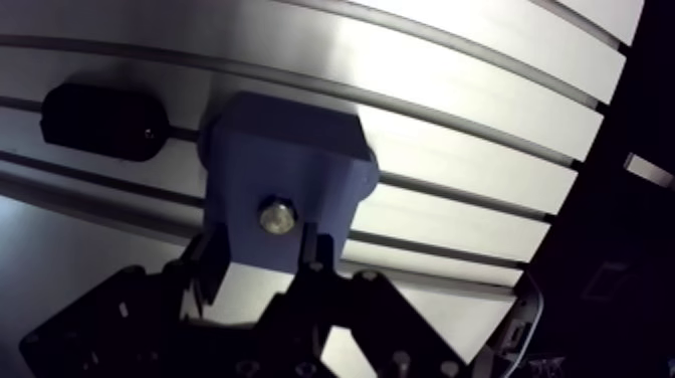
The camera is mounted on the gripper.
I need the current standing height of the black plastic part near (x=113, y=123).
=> 1.8 centimeters.
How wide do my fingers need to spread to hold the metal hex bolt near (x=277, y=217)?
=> 1.7 centimeters.
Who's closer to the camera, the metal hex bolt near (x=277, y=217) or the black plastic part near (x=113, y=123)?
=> The metal hex bolt.
